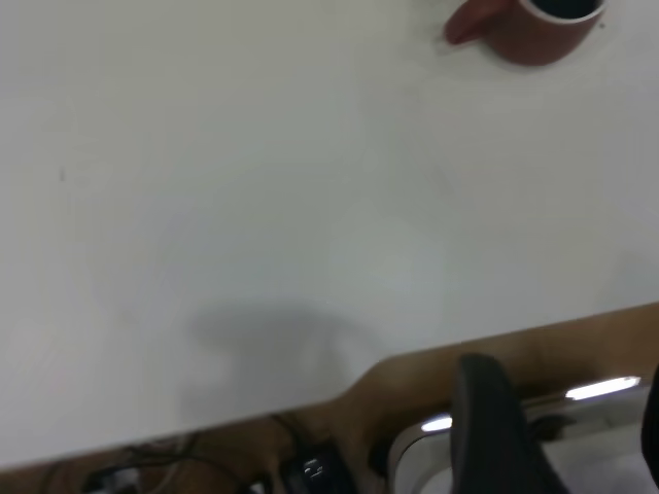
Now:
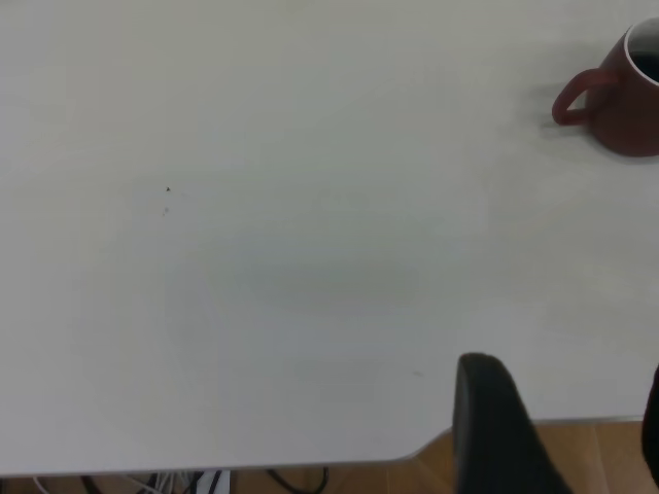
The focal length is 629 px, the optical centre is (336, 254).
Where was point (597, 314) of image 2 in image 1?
[497, 241]
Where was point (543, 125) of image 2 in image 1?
[438, 39]
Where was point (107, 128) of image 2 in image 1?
out of view
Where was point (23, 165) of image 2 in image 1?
out of view
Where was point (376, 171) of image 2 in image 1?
[274, 122]
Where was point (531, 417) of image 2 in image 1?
[444, 345]
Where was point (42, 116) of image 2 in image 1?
out of view
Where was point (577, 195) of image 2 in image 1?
[475, 118]
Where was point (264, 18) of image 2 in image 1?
out of view
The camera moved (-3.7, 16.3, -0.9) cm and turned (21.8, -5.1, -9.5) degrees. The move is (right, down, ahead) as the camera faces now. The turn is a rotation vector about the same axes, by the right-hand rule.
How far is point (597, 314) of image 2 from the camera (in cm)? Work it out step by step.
Same point in image 1: (497, 241)
Lens distortion: small
Without the rotation = (497, 241) rotated by (-21.8, 5.1, 9.5) degrees = (552, 529)
Parallax in y = 529 - 314 = 215 px
Pixels from centre = 529 - 254 = 275 px
Depth = (focal length · move down - pixels from centre · move ahead) / parallax = (629 · 16.3 - 275 · (-0.9)) / 215 = (10252.7 - (-247.5)) / 215 = 10500.2 / 215 = 48.8 cm
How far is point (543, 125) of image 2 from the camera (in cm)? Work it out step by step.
Same point in image 1: (438, 39)
Lens distortion: small
Without the rotation = (438, 39) rotated by (-21.8, 5.1, 9.5) degrees = (504, 307)
Parallax in y = 307 - 125 = 182 px
Pixels from centre = 307 - 254 = 53 px
Depth = (focal length · move down - pixels from centre · move ahead) / parallax = (629 · 16.3 - 53 · (-0.9)) / 182 = (10252.7 - (-47.7)) / 182 = 10300.4 / 182 = 56.6 cm
